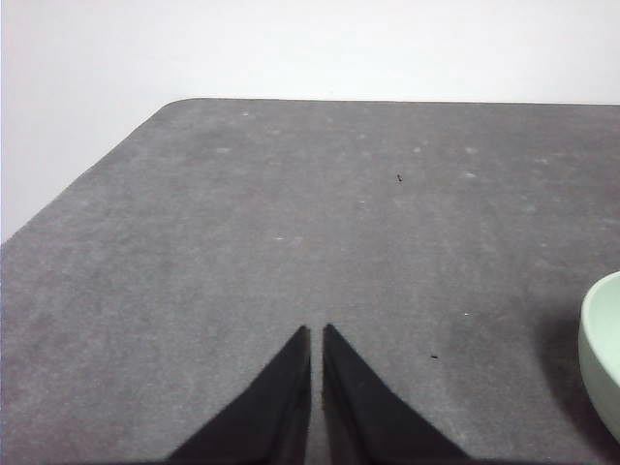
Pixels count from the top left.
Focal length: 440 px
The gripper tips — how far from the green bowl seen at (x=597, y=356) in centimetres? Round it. From the fingertips, the distance to the green bowl comes to 15cm.
